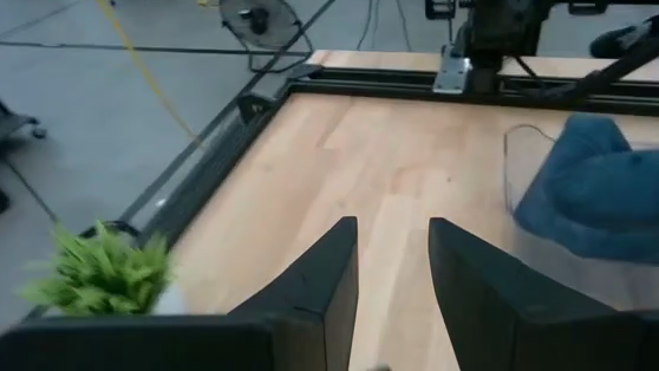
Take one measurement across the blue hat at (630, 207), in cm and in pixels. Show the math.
Real size ≈ 10.2 cm
Endpoints: (614, 260), (649, 149)
Apparent size = √((649 − 614)² + (260 − 149)²) = 116 px
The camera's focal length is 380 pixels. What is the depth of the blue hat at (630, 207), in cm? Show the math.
Distance from the camera = focal length × real size / apparent size = 380 × 10.2 / 116 = 33.4 cm
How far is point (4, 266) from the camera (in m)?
1.67
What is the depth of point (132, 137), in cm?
230.6
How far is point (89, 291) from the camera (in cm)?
31.0
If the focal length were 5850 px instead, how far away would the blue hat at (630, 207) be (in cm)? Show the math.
Distance from the camera = focal length × real size / apparent size = 5850 × 10.2 / 116 = 514.4 cm
